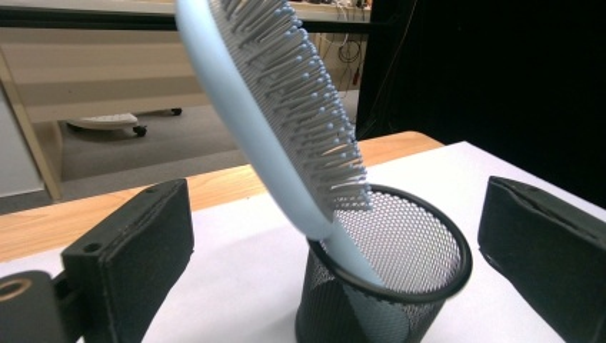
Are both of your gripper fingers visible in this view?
Yes, a dark finger is visible on each side.
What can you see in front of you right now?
I see a light blue hairbrush standing in a black mesh cup on a white surface, with my dark gripper fingers on either side and a desk in the background.
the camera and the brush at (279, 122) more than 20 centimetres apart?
No.
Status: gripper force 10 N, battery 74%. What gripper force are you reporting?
The reported gripper force is 10 N.
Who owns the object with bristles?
I can't tell from the picture who owns it.
